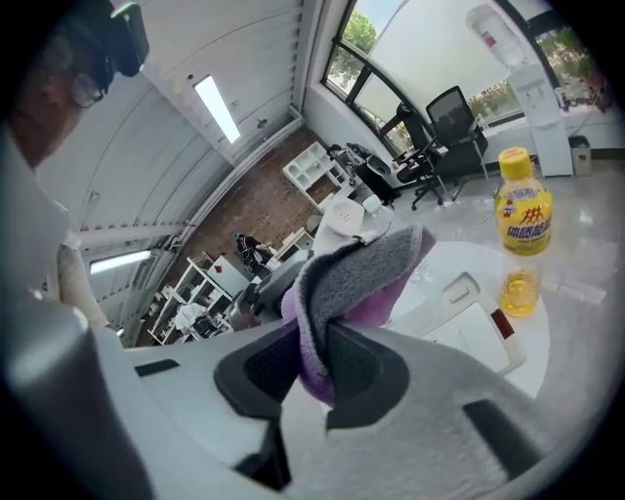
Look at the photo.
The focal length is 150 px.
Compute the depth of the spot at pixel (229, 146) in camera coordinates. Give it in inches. approx. 93.5 in
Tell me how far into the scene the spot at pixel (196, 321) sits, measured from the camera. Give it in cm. approx. 175.9 cm
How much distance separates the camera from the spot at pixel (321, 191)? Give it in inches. approx. 132.3 in
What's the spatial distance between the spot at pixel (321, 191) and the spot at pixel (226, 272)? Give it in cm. approx. 278.8 cm
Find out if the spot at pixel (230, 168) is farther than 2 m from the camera yes
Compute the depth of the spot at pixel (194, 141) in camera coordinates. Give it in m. approx. 1.596 m
